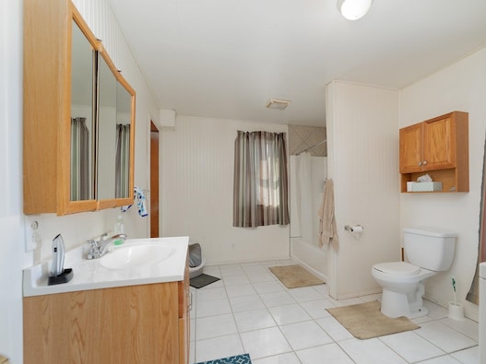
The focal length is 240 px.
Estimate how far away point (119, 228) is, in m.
1.695
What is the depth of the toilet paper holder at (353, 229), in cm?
257.6
